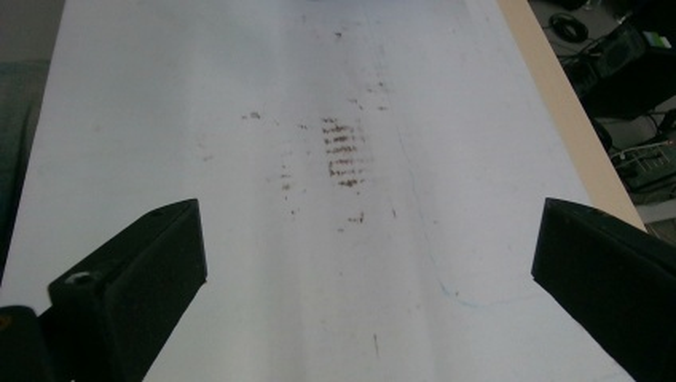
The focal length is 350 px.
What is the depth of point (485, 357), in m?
0.270
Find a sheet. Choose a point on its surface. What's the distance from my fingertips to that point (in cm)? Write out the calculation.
Where the fingertips would meet: at (364, 210), depth: about 11.2 cm
Sheet: at (239, 263), depth: about 25.6 cm
Forward = object depth - fingertip depth = 25.6 - 11.2 = 14.4 cm
Right of the fingertips: about -8.1 cm
Down from the fingertips: about 4.7 cm
Straight-line distance = sqrt(forward^2 + right^2 + down^2) = sqrt(14.4^2 + (-8.1)^2 + 4.7^2) = 17.2 cm
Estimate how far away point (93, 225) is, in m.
0.243
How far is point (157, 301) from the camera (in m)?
0.071
